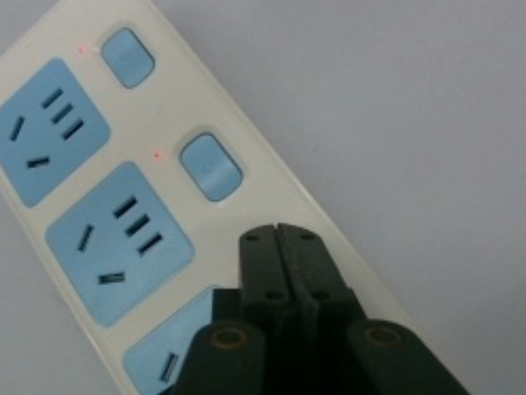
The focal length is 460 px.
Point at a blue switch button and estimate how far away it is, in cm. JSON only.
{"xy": [206, 162], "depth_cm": 12.1}
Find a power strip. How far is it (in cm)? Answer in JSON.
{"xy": [138, 170], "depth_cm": 12.5}
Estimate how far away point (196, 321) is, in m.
0.12
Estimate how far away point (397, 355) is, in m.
0.07
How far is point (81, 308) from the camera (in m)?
0.12
